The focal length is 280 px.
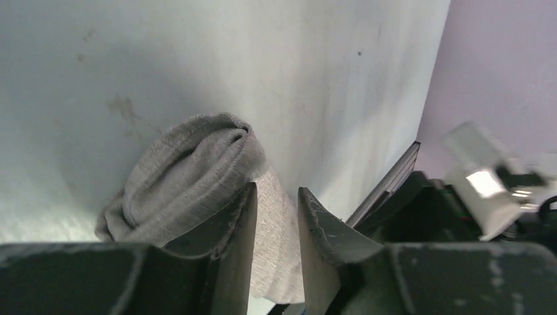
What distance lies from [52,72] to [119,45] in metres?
0.026

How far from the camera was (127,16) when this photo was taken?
0.366 feet

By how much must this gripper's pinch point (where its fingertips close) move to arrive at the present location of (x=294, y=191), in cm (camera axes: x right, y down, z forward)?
(1.6, 1.4, 12.1)

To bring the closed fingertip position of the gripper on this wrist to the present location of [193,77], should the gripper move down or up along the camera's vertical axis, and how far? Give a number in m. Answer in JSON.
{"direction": "up", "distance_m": 0.060}

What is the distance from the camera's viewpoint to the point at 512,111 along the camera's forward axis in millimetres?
559

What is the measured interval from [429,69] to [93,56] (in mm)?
580

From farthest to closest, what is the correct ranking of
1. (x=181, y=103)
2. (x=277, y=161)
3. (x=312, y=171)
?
(x=312, y=171)
(x=277, y=161)
(x=181, y=103)

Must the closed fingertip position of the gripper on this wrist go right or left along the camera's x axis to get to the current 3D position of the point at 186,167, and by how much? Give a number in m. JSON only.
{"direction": "left", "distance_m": 0.043}

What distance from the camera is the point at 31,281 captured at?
0.032 meters

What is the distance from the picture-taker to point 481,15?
0.524 m

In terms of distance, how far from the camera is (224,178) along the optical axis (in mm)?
130

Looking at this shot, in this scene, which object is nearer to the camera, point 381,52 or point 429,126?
point 381,52

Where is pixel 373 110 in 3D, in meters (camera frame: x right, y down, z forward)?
(0.123, -0.064, 0.372)

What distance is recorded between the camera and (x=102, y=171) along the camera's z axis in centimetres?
12.3

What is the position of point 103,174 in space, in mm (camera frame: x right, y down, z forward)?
(-78, 7, 124)

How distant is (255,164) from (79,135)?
0.252 ft

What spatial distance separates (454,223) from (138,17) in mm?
231

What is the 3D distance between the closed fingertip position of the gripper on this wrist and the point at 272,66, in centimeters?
8.9

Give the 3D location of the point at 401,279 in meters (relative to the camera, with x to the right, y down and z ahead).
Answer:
(0.014, 0.014, 0.032)

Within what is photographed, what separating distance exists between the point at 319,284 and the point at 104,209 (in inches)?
4.29

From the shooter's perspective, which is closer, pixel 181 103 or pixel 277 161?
pixel 181 103

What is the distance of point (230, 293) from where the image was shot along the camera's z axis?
0.230 feet

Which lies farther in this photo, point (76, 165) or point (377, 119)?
point (377, 119)

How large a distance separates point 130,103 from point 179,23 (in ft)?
0.141

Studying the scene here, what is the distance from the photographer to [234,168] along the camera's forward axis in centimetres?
13.2

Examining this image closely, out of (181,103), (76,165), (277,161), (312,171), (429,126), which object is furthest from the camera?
(429,126)

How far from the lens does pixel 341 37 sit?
9.75 inches
